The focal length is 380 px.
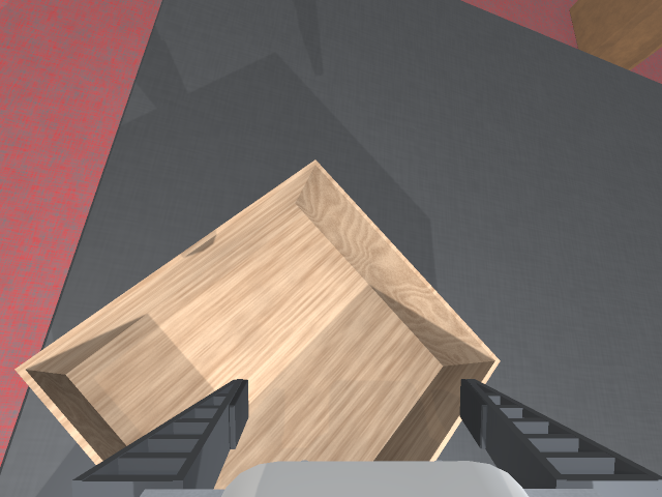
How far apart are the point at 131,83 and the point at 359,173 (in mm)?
1185

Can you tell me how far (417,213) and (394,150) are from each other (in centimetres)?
7.0

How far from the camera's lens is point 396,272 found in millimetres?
279

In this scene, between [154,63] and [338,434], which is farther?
[154,63]

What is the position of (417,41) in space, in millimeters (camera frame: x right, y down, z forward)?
(102, -244, 451)

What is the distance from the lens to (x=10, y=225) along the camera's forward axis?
0.983 meters

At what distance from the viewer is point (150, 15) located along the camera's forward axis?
4.381 feet

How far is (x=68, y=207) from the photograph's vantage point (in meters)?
1.041

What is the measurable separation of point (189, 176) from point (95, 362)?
14.9cm

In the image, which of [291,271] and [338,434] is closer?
[338,434]

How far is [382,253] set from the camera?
10.91 inches

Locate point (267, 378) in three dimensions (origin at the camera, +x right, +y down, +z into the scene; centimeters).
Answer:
(-4.5, 9.2, 26.9)

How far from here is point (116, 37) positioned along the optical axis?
4.142 ft

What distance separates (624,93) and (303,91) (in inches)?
19.77

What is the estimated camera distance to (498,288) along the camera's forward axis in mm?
366

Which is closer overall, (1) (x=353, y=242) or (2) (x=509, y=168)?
(1) (x=353, y=242)

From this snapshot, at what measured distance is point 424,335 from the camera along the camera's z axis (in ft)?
1.007

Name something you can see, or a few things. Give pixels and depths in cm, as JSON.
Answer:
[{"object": "bin", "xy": [281, 328], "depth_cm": 28.4}]
